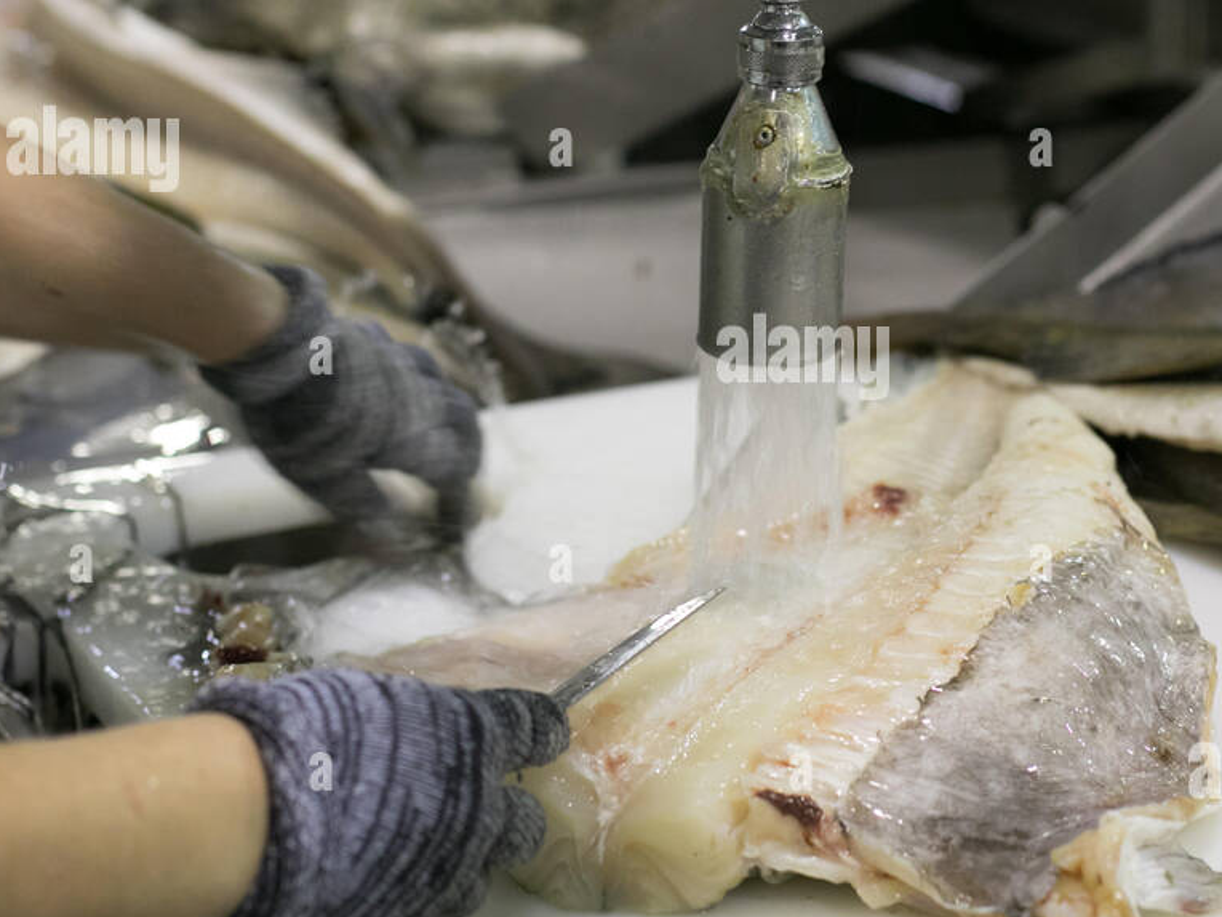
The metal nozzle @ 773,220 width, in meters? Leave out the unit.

0.06

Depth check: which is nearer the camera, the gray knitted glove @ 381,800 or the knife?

gray knitted glove

